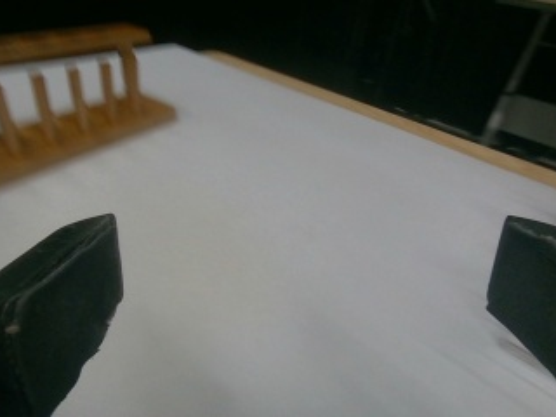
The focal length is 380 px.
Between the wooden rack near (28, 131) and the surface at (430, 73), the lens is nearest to the wooden rack near (28, 131).
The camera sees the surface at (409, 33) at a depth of 165.9 centimetres.
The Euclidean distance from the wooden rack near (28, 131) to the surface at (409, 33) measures 170.3 centimetres.
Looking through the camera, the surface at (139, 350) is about 18.4 centimetres away.
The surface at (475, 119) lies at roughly 175.0 centimetres from the camera.
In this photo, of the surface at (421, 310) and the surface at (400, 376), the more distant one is the surface at (421, 310).
